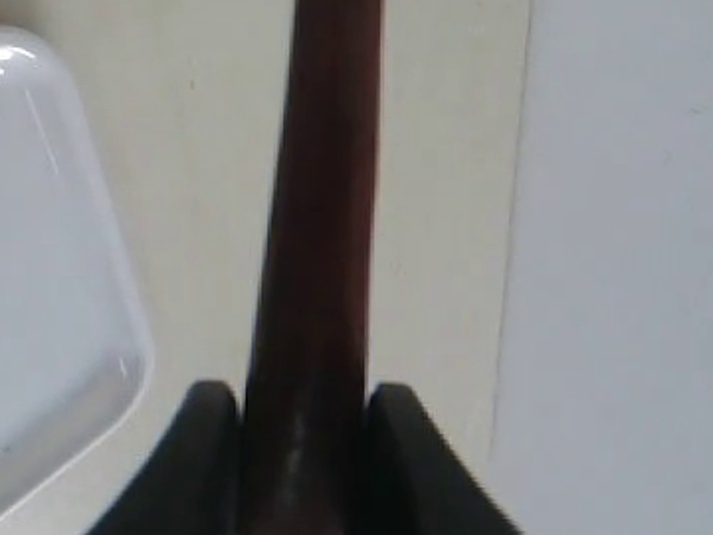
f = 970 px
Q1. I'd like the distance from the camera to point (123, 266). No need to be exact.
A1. Roughly 15 inches.

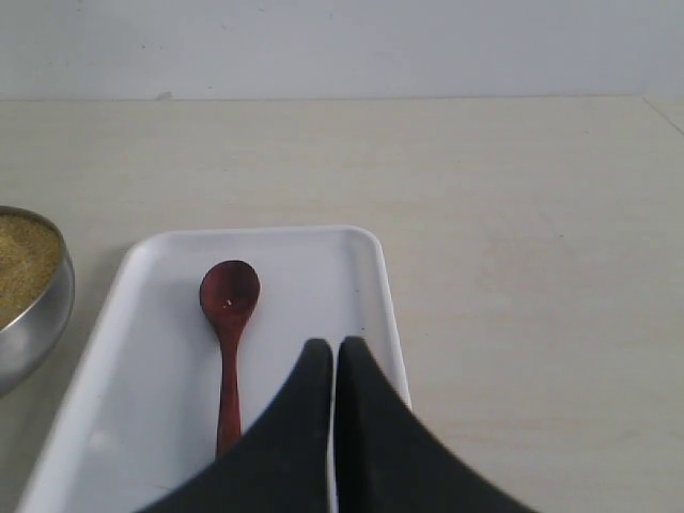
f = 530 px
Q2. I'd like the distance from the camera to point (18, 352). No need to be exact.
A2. Roughly 11 inches.

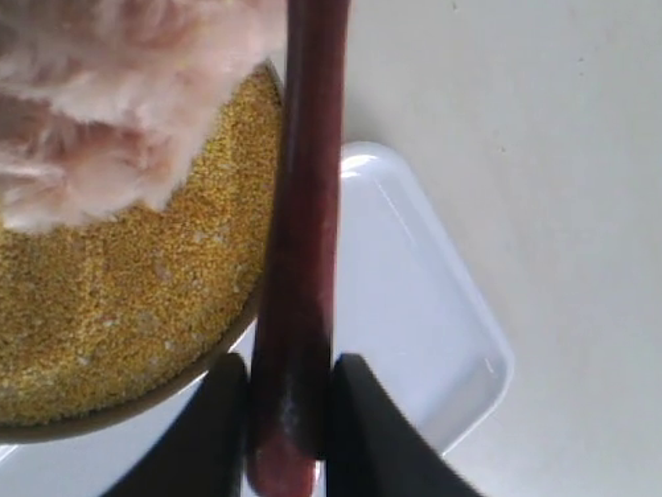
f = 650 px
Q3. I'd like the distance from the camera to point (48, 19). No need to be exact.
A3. Roughly 4 inches.

